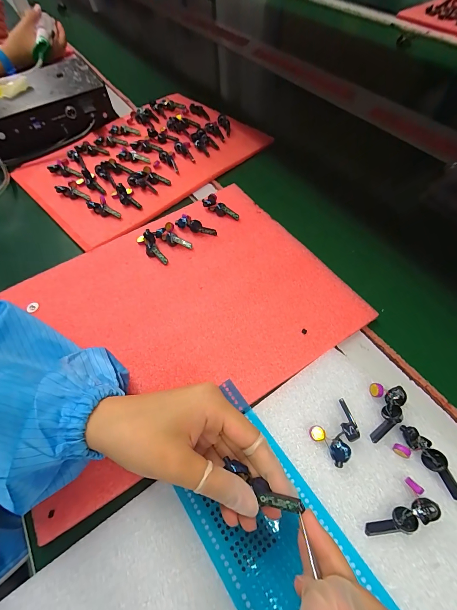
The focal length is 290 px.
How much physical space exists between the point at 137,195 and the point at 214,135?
0.589 feet

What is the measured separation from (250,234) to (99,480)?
297mm

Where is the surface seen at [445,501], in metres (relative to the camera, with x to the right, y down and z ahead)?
(0.158, 0.143, 0.206)

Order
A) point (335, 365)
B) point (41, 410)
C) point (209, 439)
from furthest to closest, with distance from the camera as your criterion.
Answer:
1. point (335, 365)
2. point (209, 439)
3. point (41, 410)

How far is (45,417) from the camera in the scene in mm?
166

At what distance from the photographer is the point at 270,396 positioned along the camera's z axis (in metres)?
0.25

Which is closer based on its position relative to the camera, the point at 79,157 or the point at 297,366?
the point at 297,366

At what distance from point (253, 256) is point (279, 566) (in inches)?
11.07

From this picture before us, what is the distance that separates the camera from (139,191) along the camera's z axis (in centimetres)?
42.6

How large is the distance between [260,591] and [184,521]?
0.214ft

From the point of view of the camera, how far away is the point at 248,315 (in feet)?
0.99

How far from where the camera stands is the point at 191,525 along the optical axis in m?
0.20

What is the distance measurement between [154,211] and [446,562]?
0.44 m

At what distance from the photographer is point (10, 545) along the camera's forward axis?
262 mm

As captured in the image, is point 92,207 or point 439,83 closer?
point 92,207

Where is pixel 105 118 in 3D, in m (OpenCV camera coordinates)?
(-0.230, -0.346, 0.547)

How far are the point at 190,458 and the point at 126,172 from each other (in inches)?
16.83

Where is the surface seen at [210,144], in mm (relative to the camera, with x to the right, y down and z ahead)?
(-30, -263, 484)

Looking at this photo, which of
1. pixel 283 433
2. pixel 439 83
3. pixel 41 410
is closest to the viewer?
pixel 41 410

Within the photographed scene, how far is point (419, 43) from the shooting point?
69.7cm

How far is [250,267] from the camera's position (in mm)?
334

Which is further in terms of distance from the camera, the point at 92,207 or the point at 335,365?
the point at 92,207

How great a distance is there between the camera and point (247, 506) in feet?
0.53
